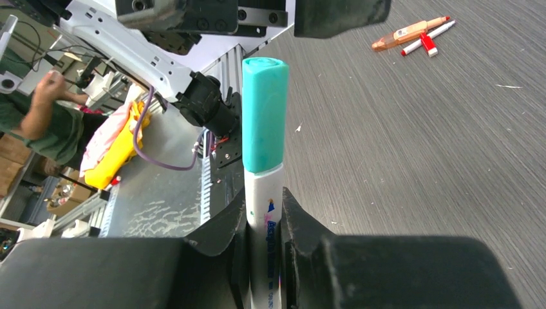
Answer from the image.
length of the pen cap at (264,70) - 3.1 centimetres
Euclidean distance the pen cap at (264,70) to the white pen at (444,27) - 47.5 centimetres
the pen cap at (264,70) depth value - 6.5 centimetres
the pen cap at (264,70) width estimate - 1.2 centimetres
